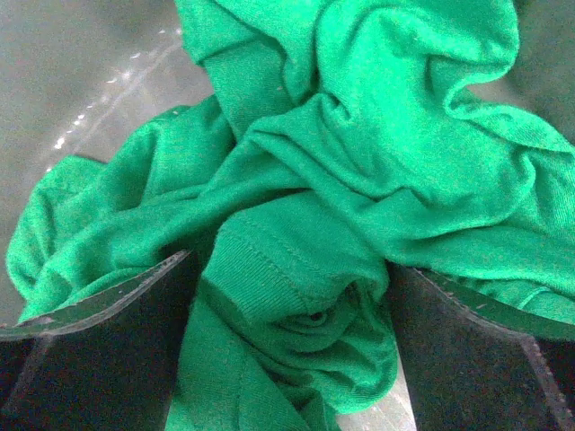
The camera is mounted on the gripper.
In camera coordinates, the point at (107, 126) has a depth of 8.1 in.
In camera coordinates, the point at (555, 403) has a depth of 2.2 in.
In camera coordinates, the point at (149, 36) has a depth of 7.5 in.
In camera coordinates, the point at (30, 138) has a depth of 7.8 in.
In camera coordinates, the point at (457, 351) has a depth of 3.2 in.
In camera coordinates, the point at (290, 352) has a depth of 4.8 in.
